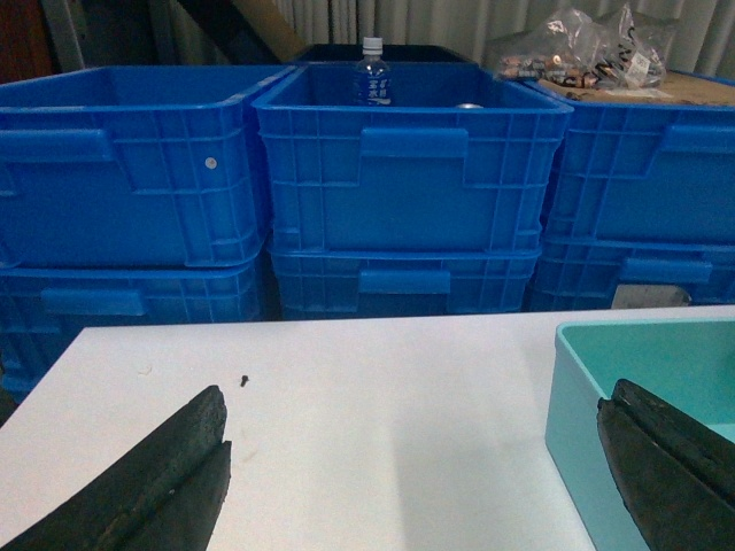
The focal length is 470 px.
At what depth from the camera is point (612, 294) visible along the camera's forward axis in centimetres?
60.6

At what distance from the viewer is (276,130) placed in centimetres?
45.8

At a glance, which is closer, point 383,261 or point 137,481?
point 137,481

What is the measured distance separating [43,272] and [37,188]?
0.091m

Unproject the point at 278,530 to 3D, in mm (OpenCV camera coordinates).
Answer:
(-63, 159, 306)

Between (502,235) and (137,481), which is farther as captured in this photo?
(502,235)

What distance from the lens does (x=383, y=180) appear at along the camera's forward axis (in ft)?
1.588

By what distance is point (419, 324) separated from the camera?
503 millimetres

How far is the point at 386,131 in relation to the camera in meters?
0.443

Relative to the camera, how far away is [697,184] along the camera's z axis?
52.9 cm

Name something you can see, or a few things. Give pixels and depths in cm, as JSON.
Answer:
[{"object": "table", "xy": [379, 392], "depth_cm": 42.1}]

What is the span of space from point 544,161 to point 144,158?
391 millimetres

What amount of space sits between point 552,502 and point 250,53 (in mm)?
1226

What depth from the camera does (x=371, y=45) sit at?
29.22 inches

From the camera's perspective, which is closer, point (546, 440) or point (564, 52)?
point (546, 440)

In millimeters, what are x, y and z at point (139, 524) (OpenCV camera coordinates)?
(-35, 35, 70)

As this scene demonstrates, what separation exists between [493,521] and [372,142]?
1.102 ft

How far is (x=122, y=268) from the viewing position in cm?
49.4
